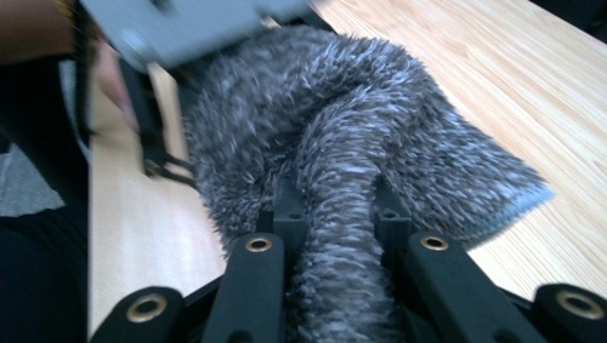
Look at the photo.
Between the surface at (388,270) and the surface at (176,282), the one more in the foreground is the surface at (388,270).
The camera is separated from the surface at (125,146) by 280mm.
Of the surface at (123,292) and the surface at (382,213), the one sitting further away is the surface at (123,292).
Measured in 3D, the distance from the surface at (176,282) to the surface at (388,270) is 181mm.
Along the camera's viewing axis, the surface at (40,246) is 265mm out.
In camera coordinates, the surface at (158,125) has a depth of 137mm.
